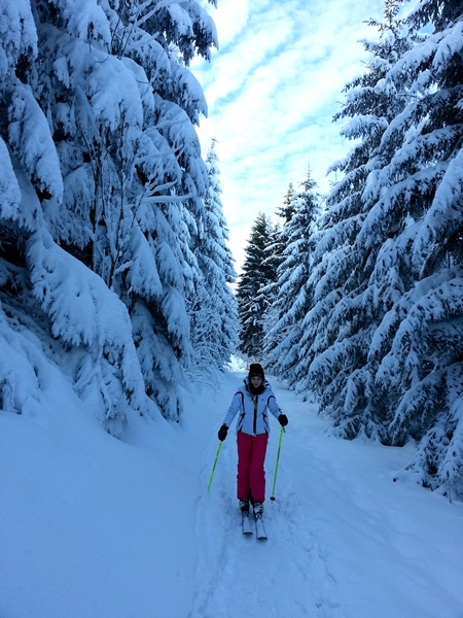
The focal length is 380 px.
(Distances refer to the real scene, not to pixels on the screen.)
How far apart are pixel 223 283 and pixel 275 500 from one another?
1995 cm

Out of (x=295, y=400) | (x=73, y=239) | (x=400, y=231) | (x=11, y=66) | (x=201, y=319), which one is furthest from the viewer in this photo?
(x=295, y=400)

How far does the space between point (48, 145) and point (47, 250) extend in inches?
47.0

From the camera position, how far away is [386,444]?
429 inches

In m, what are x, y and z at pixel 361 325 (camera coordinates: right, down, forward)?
(4.26, 0.56, 12.28)

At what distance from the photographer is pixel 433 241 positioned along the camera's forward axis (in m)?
6.20

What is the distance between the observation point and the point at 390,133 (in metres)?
8.11

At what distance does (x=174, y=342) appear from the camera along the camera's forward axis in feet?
26.9

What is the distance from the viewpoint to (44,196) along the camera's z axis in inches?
211

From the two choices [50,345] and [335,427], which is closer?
[50,345]

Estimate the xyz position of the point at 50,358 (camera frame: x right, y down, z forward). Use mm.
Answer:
(-2293, 634, 4766)

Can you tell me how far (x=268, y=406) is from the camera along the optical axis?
5.87m

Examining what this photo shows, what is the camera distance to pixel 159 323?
8.33m

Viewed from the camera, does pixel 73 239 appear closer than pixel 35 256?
No

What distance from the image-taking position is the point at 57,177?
4223 millimetres

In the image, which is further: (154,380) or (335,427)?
(335,427)

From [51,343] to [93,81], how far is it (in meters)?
3.65

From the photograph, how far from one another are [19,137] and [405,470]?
25.8 ft

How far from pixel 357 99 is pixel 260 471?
1258 cm

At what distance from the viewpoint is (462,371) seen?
6.51 meters

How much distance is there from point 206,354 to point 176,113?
34.0ft

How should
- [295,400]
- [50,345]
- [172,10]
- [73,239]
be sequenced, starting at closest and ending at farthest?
[50,345]
[73,239]
[172,10]
[295,400]

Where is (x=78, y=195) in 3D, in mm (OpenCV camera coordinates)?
(-2424, -1803, 5953)
